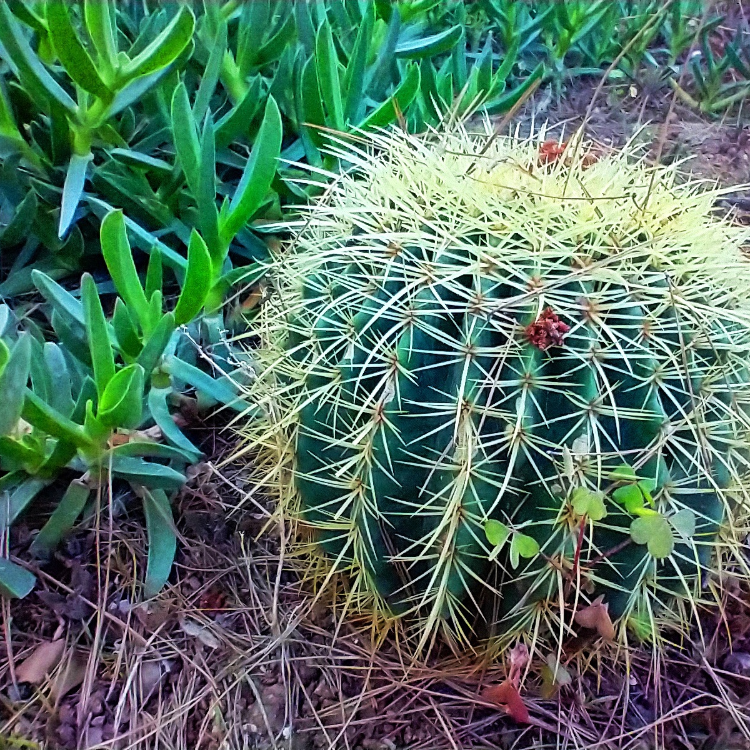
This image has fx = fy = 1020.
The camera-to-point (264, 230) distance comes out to 625 mm.
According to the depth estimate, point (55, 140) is 582 mm from the camera.
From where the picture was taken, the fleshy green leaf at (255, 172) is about 553 mm away.
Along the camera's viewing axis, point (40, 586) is 481 mm out.
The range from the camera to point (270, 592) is 499 mm.
